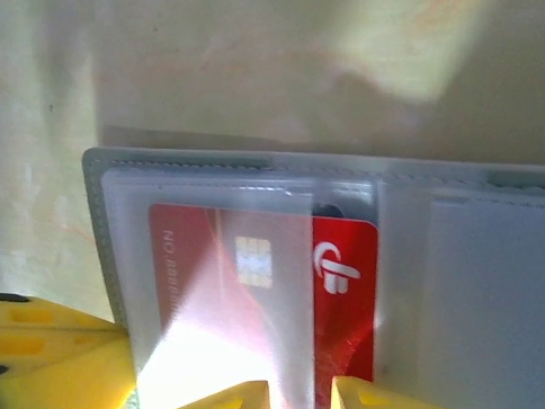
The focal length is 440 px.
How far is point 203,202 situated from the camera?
3.81 inches

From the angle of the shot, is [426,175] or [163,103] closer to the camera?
[426,175]

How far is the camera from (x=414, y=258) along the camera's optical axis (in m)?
0.078

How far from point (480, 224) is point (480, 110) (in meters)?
0.019

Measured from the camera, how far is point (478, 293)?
7.3 centimetres

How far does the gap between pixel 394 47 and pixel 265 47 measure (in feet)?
0.091

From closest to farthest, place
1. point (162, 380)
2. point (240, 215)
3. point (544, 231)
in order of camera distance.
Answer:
point (544, 231)
point (240, 215)
point (162, 380)

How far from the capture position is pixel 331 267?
0.277 feet

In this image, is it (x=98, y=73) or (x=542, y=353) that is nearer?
(x=542, y=353)

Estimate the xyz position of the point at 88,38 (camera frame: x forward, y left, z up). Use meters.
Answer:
(0.122, 0.049, 0.044)

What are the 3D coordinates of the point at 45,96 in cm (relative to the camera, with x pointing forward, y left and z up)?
(13.9, 6.9, 3.3)

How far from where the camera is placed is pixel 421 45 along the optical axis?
75 mm

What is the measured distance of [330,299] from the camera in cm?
8.6

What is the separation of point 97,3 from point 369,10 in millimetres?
76

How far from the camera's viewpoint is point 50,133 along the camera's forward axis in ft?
0.465

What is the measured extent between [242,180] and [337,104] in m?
0.025

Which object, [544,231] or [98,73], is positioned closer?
[544,231]

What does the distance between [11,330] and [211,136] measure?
71mm

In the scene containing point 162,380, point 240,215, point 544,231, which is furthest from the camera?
point 162,380

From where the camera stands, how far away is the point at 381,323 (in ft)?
0.271

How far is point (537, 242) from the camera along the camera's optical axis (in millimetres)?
68

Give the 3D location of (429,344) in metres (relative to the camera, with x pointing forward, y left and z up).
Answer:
(0.079, -0.029, -0.026)
